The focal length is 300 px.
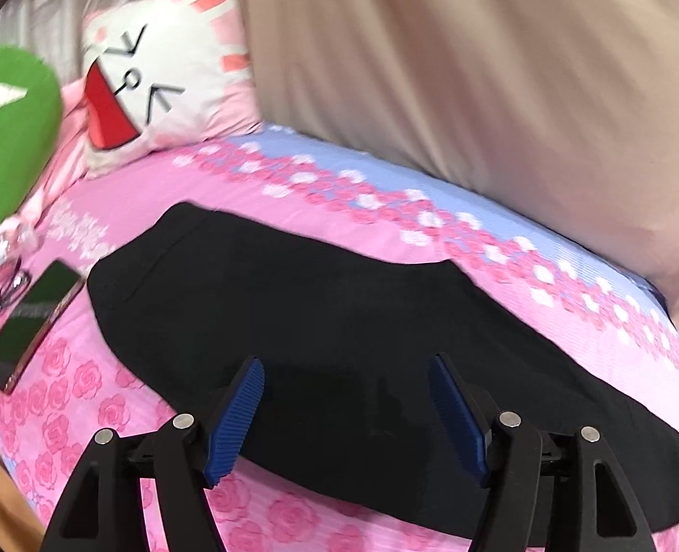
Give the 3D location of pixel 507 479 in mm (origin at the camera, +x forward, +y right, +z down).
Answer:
(47, 38, 46)

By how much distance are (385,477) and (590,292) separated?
448 millimetres

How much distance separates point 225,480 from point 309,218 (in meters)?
0.29

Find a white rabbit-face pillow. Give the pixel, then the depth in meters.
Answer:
(163, 73), 0.339 meters

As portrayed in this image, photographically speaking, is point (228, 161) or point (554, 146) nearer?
point (554, 146)

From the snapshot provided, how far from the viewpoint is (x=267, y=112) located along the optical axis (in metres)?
0.55

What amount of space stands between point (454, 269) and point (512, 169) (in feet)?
0.78

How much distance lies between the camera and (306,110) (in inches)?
19.83

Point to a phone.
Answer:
[33,318]

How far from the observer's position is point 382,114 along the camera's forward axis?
43.8cm

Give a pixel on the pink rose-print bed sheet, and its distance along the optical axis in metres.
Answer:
(105,395), 0.166 metres

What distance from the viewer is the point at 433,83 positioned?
346 mm

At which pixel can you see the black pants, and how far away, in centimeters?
[346, 327], 23.4 centimeters

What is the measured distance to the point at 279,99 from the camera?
507 mm

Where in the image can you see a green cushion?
(4, 130)

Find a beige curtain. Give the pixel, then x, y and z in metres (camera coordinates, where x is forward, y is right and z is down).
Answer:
[490,82], at (0.294, 0.198, -0.259)

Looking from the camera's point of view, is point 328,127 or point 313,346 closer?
point 313,346

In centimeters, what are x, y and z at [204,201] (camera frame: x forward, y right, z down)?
(35.2, -17.6, -9.9)

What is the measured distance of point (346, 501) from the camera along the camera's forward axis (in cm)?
14.7

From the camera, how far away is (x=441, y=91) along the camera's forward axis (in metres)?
0.35

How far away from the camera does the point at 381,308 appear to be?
0.25 meters

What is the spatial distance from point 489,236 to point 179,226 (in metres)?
0.41

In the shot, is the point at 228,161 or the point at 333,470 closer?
the point at 333,470
